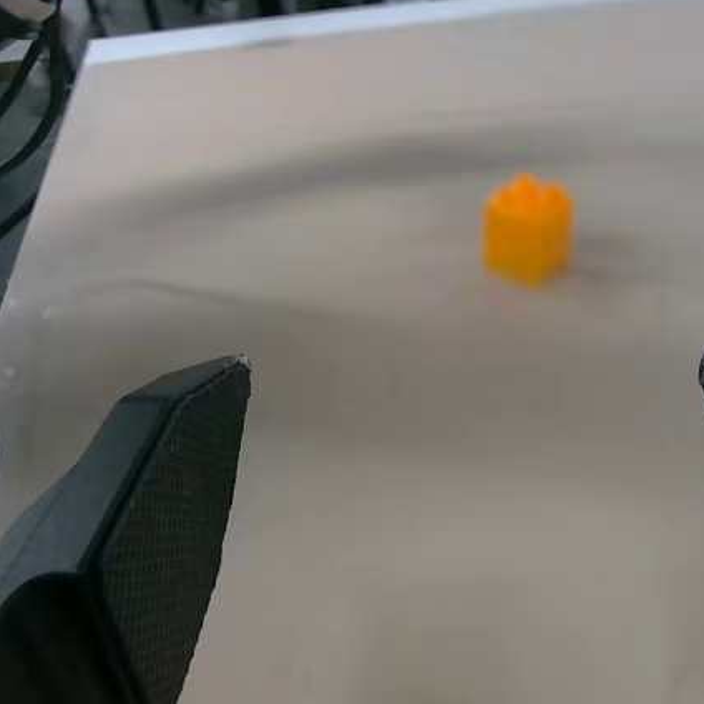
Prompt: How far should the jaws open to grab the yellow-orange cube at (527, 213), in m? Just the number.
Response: 0.041

